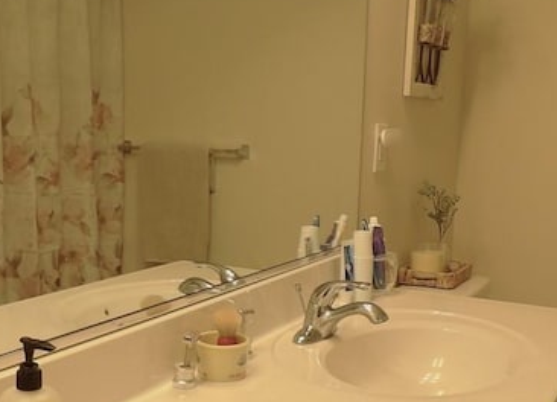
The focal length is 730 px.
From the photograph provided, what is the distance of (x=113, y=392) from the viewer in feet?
3.50

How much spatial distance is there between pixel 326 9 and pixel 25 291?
1079mm

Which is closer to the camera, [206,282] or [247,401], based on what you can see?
[247,401]

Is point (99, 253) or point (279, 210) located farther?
point (279, 210)

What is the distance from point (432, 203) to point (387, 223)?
40 centimetres

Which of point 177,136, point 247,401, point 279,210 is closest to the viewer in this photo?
point 247,401

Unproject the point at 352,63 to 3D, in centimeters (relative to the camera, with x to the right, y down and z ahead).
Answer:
(18, -34, 190)

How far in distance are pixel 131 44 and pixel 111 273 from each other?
397mm

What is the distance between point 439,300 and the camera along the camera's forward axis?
75.5 inches

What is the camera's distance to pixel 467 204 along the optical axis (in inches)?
112

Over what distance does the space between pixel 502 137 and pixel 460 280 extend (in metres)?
0.67

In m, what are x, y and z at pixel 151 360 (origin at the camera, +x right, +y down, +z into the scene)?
(-0.21, 0.26, 1.16)

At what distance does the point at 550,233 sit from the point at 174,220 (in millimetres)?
1782

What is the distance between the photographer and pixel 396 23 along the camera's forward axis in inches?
82.8

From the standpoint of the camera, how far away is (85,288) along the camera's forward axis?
115 centimetres

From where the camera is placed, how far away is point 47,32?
1.11 m

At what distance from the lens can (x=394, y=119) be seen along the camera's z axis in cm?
217

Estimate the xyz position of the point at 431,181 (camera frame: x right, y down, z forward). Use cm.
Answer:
(52, -6, 257)

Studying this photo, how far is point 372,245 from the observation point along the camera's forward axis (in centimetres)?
183

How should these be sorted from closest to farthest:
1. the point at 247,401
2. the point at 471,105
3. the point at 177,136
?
the point at 247,401
the point at 177,136
the point at 471,105

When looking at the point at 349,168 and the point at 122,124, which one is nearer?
the point at 122,124

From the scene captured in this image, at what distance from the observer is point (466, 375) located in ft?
5.30

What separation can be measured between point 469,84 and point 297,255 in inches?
53.0
